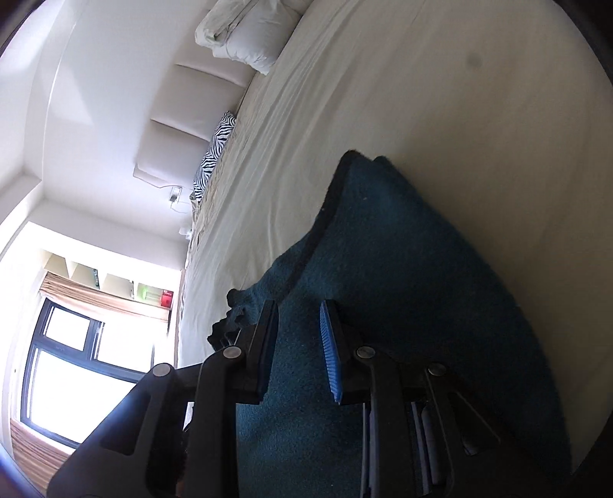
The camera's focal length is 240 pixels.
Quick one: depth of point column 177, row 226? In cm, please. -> 206.5
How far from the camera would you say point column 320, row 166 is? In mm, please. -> 251
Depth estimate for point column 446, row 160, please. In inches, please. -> 4.6
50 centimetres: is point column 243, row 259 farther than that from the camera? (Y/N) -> N
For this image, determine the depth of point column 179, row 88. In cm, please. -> 119.8
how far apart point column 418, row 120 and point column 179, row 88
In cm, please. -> 169.7
